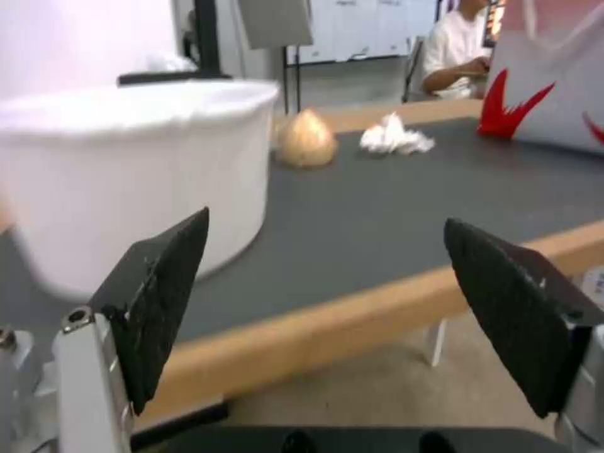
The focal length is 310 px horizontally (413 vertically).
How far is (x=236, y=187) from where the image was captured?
0.219 m

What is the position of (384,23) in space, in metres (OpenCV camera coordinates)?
(0.798, -1.500, 2.972)

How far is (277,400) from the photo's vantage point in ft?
3.600

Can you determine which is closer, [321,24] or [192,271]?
[192,271]

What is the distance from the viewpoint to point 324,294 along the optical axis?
0.211 metres

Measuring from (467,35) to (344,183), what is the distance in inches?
85.61

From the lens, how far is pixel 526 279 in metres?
0.085

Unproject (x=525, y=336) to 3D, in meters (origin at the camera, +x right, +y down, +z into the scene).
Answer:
(0.062, 0.023, 0.085)

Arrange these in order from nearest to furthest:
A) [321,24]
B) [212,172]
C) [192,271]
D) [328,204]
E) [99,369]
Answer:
1. [99,369]
2. [192,271]
3. [212,172]
4. [328,204]
5. [321,24]

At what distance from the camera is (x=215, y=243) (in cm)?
22.1

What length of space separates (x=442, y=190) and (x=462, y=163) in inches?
4.11

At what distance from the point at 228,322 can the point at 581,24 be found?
49.4 centimetres

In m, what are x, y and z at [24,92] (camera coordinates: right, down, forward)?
(-0.582, -0.214, 0.633)

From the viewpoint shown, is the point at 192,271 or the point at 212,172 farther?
the point at 212,172

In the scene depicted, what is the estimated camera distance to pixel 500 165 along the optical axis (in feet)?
1.310

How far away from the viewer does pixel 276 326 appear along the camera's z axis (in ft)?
0.631

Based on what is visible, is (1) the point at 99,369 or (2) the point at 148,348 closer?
(1) the point at 99,369

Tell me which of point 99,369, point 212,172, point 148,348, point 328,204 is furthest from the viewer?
point 328,204

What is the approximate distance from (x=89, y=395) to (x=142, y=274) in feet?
0.101

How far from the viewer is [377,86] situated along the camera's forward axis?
127.00 inches

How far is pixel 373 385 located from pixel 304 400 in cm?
26.0

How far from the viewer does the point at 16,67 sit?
24.38 inches
